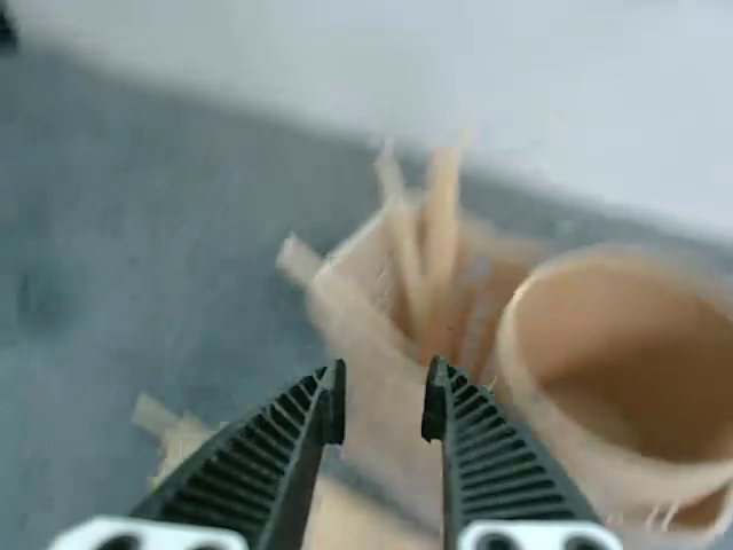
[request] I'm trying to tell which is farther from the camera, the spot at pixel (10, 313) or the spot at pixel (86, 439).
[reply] the spot at pixel (10, 313)
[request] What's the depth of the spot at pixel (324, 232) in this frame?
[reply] 42.5 cm
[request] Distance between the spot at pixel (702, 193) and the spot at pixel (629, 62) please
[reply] 12.3 cm
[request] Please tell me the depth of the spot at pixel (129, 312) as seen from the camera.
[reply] 37.4 cm
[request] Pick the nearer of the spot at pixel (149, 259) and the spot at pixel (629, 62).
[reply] the spot at pixel (629, 62)
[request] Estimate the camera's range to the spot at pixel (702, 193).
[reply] 39.8 cm
